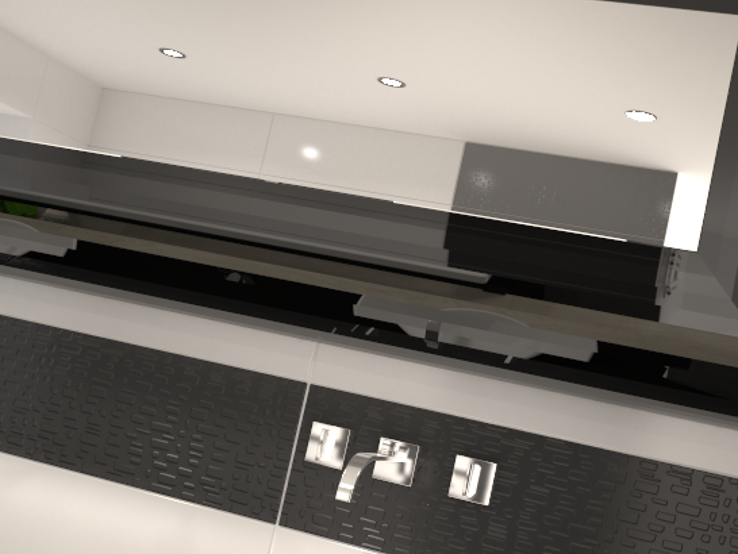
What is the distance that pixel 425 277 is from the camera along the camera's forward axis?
2035mm

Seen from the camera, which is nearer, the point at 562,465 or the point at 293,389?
the point at 562,465

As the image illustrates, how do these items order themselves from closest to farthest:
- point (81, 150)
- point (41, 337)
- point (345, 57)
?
point (345, 57)
point (81, 150)
point (41, 337)

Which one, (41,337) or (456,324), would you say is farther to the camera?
(41,337)

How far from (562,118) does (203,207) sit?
66 centimetres

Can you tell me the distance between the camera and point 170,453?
2.39m

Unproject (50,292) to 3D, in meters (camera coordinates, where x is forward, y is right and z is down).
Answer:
(2.53, -0.67, 0.03)

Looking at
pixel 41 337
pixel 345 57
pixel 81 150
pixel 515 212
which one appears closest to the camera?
pixel 515 212

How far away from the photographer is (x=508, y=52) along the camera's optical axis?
203 centimetres

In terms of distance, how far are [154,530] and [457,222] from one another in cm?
90

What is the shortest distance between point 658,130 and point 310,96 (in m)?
0.61

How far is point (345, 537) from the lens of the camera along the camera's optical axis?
7.40 ft

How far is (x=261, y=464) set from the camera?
2.33 m

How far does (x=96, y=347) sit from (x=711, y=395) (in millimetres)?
1246

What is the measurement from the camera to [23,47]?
2.34m

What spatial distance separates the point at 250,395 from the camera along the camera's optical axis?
2358 millimetres

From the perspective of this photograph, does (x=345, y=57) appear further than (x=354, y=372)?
No

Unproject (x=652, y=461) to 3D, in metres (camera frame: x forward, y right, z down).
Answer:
(2.10, 0.50, 0.33)

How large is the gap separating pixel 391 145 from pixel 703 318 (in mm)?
601

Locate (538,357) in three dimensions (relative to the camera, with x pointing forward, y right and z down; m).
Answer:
(2.02, 0.29, 0.14)

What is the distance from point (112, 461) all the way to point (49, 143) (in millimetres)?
647

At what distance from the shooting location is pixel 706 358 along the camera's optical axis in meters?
1.89

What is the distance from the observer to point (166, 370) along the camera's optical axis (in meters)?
2.42
